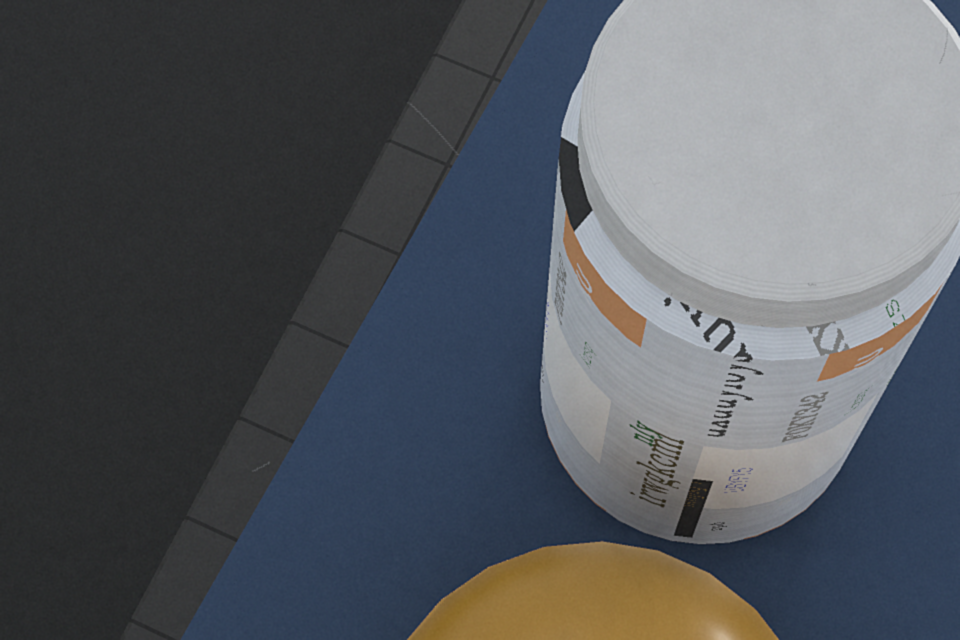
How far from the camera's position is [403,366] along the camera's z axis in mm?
438

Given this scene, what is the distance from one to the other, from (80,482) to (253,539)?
1031mm

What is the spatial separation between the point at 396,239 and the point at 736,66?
0.51m

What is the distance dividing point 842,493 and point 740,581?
29 millimetres

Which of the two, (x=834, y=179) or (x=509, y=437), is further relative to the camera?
(x=509, y=437)

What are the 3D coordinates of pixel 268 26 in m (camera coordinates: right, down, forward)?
(-0.163, -0.227, 1.557)

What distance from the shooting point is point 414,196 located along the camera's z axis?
32.40 inches

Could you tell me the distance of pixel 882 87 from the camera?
1.012ft

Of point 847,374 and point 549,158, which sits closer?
point 847,374

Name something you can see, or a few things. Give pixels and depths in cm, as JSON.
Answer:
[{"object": "jar", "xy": [744, 250], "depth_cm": 29.9}]

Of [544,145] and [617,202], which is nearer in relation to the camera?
[617,202]

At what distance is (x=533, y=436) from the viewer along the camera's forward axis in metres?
0.43

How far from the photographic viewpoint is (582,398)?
1.230ft

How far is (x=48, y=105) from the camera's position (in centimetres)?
153.3

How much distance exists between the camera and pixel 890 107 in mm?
307

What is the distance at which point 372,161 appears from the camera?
1.52 metres

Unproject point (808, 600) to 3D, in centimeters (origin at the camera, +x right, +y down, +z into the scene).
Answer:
(6.8, 5.8, 41.9)

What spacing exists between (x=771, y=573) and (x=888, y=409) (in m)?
0.04
